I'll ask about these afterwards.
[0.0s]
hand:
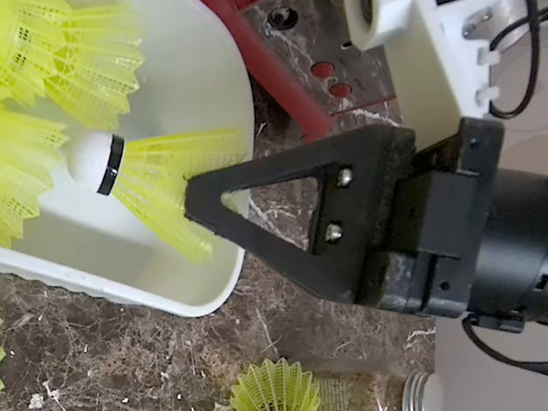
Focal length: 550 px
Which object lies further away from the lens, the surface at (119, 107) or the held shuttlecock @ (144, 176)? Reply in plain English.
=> The surface at (119, 107) is farther.
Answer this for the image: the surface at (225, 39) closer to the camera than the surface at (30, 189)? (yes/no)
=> No
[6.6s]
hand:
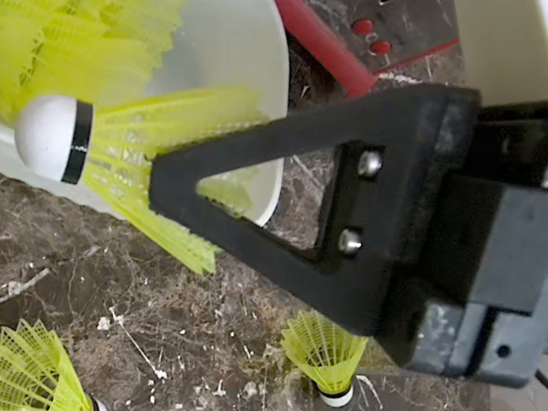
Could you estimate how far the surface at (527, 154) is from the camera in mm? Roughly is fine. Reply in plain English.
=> That's 157mm.
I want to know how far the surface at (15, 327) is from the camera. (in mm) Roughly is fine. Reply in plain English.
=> Around 270mm.
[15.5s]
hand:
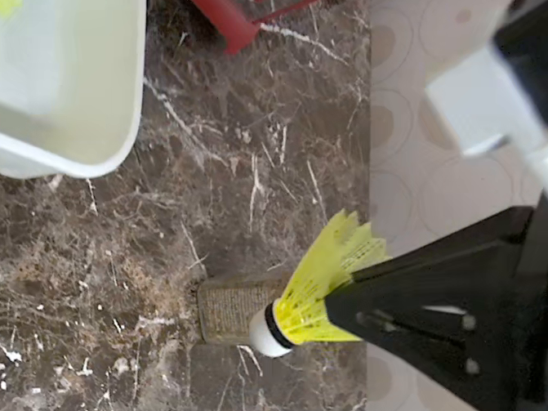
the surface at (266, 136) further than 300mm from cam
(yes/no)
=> Yes
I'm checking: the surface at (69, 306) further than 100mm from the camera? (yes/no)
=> Yes
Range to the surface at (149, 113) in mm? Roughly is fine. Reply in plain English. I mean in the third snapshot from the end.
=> About 372mm from the camera.
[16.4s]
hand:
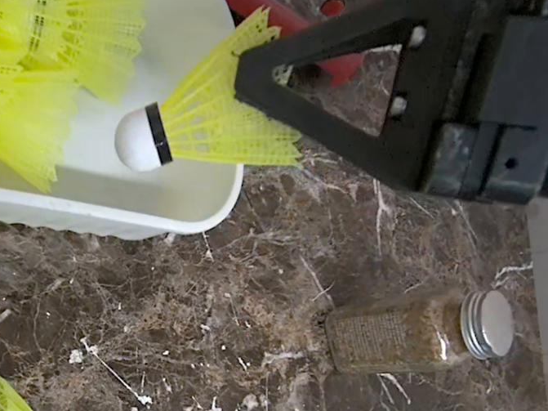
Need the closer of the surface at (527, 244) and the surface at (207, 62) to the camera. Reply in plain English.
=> The surface at (207, 62) is the nearer one.
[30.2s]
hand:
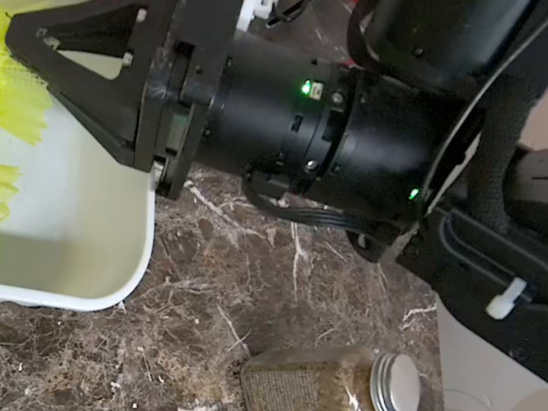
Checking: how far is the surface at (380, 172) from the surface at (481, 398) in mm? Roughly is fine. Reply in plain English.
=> About 611mm, straight-line.
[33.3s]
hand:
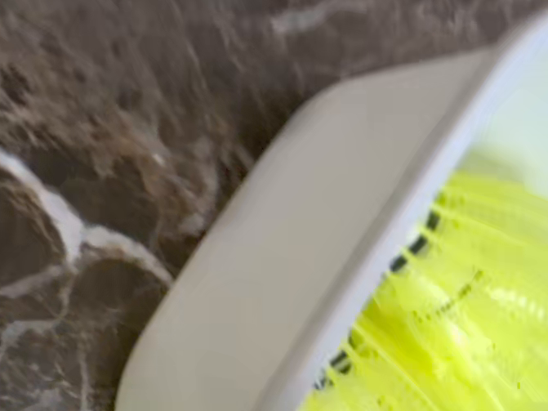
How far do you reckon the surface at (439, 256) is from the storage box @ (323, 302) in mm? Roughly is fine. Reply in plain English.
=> It's about 76mm.
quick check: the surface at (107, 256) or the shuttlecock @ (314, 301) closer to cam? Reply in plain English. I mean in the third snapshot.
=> the shuttlecock @ (314, 301)
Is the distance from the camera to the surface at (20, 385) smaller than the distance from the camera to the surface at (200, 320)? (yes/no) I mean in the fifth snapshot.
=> Yes
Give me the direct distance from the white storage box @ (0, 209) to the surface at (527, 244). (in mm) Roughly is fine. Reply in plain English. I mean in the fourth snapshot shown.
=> About 678mm apart.
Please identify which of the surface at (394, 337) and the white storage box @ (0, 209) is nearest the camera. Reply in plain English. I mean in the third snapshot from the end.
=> The white storage box @ (0, 209) sits closer.
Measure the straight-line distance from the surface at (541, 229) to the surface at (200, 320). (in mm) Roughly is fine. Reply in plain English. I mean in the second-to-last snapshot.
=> Close to 241mm.
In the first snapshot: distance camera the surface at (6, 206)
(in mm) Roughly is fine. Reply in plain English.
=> The surface at (6, 206) sits about 232mm away.
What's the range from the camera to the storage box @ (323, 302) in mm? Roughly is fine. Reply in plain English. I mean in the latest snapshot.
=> Close to 107mm.
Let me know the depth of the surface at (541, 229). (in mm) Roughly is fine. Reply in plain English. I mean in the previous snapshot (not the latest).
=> 236mm or so.
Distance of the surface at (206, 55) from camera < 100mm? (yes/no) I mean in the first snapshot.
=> No
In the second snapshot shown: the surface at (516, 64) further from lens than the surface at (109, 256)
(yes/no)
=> No
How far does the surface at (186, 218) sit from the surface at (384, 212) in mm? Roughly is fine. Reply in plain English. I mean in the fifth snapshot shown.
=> About 199mm, straight-line.
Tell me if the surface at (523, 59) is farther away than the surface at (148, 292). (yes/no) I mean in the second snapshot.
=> No
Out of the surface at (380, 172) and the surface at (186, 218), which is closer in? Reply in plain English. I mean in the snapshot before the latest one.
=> I'd say the surface at (380, 172).
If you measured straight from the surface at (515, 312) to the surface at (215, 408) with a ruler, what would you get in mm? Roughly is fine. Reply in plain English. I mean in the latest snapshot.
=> Around 109mm.
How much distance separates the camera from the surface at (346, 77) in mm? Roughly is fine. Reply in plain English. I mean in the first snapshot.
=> 467mm, roughly.
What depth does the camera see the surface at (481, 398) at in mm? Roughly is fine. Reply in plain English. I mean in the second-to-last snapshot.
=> The surface at (481, 398) sits about 775mm away.
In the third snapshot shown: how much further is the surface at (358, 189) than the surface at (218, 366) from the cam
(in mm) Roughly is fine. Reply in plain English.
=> I'd say 314mm.
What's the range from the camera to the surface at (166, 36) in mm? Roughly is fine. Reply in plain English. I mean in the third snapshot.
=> Estimated at 455mm.
